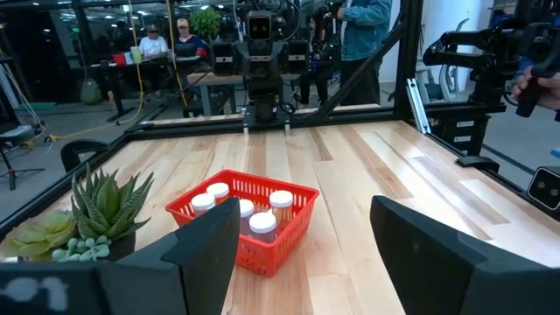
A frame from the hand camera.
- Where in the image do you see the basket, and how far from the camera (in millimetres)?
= x=262, y=249, 274 millimeters
